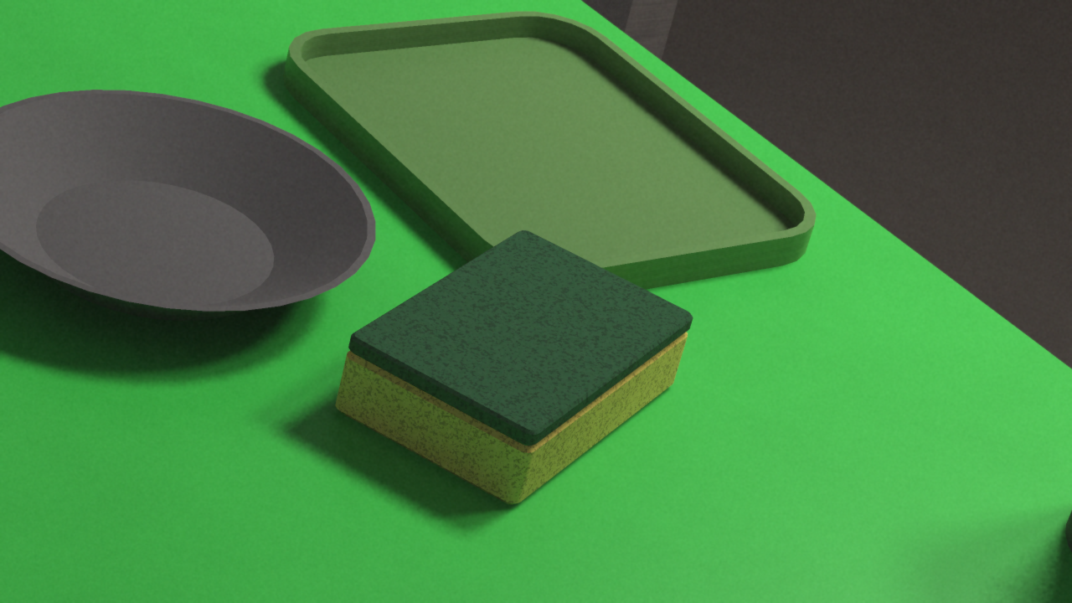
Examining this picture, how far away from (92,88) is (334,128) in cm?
9.3

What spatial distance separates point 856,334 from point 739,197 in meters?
0.094

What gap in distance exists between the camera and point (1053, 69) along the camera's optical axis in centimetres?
286.4

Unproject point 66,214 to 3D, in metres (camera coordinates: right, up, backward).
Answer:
(-0.163, 0.030, -0.924)

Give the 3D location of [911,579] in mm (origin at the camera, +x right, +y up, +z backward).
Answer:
(121, -90, -858)

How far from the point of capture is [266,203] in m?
0.954

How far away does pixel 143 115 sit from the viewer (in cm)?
96.8

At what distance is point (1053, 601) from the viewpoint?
86.5 centimetres

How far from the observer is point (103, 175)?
95.1cm

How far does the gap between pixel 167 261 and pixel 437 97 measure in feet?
0.630

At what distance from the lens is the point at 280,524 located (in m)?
0.806

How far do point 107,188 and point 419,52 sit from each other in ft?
0.649

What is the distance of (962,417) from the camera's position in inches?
37.54

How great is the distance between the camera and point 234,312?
35.03 inches

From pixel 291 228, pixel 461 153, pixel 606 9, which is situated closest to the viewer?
pixel 291 228

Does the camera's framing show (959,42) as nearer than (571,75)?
No

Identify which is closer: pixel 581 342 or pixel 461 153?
pixel 581 342
